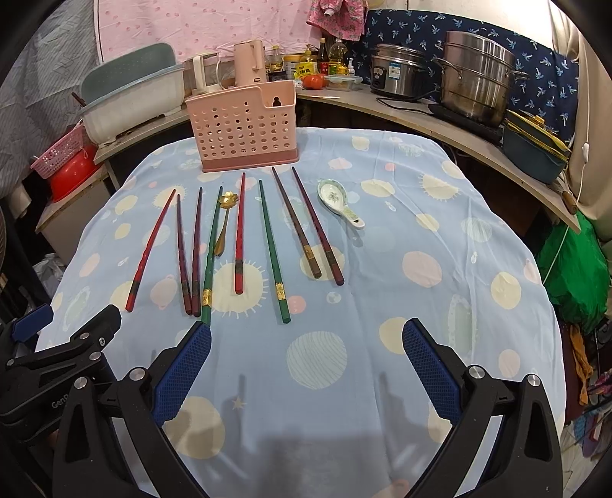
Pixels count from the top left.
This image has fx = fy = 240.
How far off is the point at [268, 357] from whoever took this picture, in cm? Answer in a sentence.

Measured from the camera, the point at [268, 357] is 18.0 cm away.

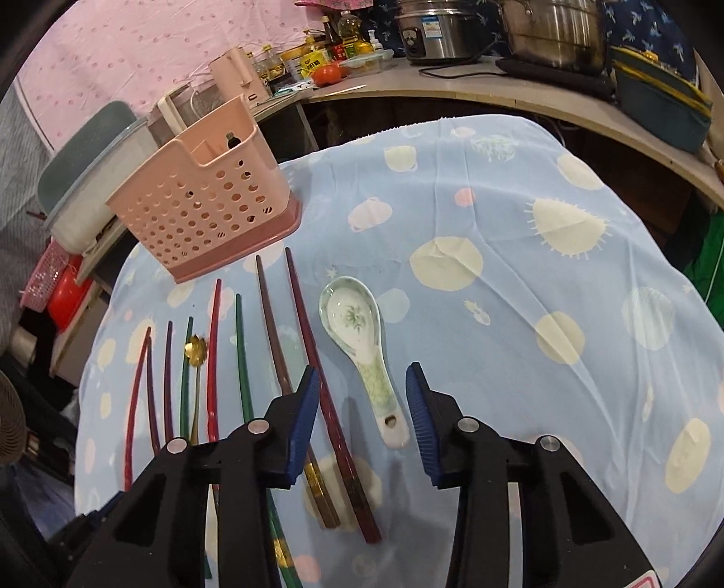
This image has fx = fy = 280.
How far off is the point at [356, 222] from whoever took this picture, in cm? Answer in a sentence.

Measured from the camera, the point at [356, 222] is 24.9 cm away.

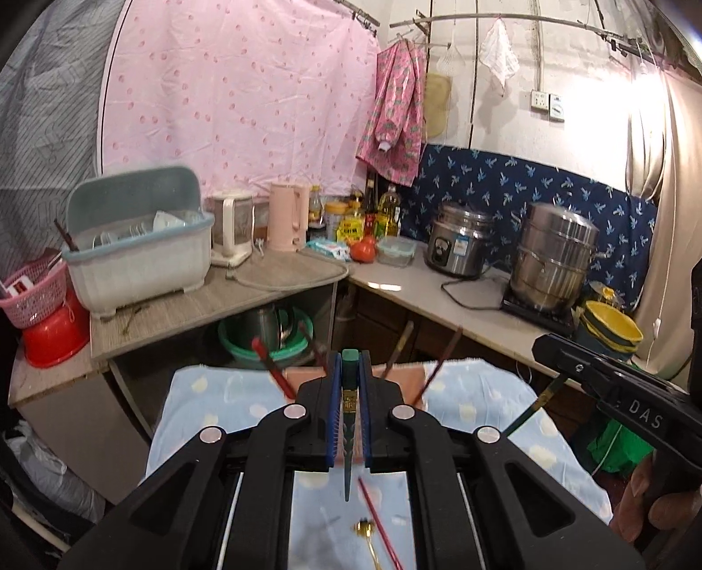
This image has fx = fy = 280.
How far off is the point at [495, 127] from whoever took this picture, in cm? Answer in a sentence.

Measured from the camera, the point at [495, 127] is 103.3 cm away.

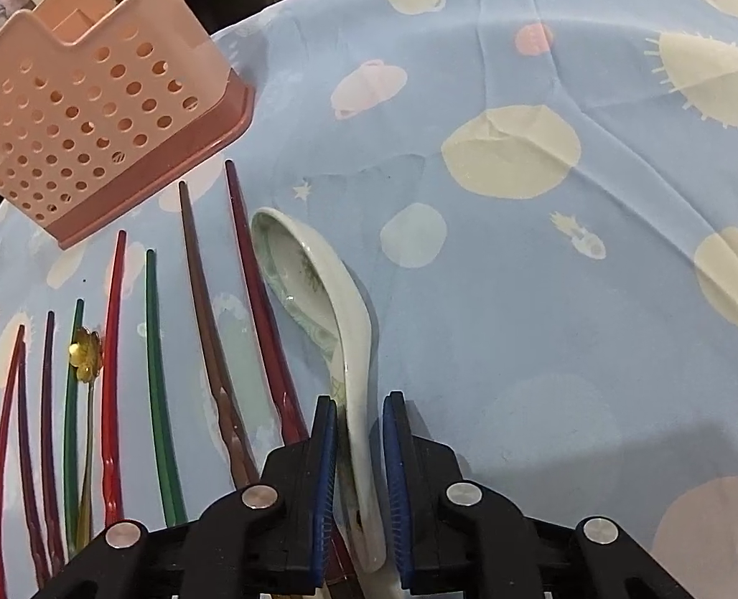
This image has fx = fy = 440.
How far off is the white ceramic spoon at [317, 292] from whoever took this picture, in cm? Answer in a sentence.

Measured from the camera, the white ceramic spoon at [317, 292] is 15.3 cm away.

